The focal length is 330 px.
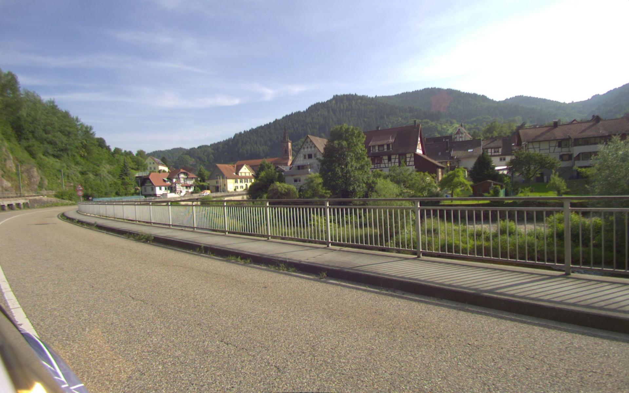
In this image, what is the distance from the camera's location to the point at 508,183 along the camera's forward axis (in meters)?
50.1

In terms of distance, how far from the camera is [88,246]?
38.2 feet

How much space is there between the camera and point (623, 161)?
24.2 metres

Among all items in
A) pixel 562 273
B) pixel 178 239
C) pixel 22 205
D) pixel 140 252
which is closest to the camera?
pixel 140 252

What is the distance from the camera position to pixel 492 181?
177 feet

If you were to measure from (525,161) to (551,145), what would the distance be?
468 inches

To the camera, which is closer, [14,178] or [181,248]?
[181,248]

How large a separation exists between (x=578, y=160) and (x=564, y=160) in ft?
6.39

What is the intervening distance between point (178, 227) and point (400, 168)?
156ft

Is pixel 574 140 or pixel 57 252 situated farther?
pixel 574 140

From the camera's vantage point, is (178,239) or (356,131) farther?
(356,131)

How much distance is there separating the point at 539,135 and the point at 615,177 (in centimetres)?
4456

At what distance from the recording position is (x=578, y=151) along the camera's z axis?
188 ft

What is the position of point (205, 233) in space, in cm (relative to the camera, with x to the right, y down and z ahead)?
(-400, 143, 1261)

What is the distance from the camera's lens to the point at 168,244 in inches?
441

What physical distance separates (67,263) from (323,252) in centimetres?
2908

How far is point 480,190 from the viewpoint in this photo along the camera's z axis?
54268 mm

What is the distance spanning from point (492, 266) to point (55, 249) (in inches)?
1164

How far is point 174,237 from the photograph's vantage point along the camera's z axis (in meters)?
11.9

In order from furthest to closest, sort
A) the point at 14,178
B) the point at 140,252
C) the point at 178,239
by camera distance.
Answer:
the point at 14,178 > the point at 178,239 > the point at 140,252

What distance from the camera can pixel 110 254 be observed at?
973cm

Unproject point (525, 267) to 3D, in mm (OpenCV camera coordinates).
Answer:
(17599, 5715, 26609)

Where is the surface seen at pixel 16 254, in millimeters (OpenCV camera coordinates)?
(-9031, 1778, 10085)
